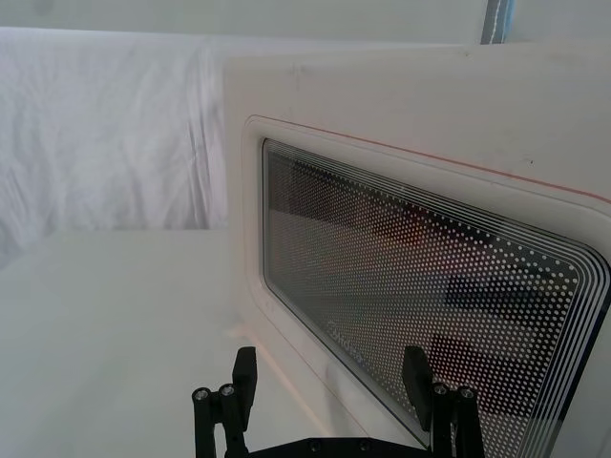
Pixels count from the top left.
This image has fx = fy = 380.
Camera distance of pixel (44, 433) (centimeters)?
Approximately 27.5cm
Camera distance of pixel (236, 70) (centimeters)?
Approximately 28.5cm
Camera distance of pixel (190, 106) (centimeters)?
Approximately 62.6cm
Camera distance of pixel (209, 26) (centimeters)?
Approximately 77.2cm
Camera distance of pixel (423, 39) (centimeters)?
Approximately 82.4cm
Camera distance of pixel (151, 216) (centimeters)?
Approximately 68.9cm
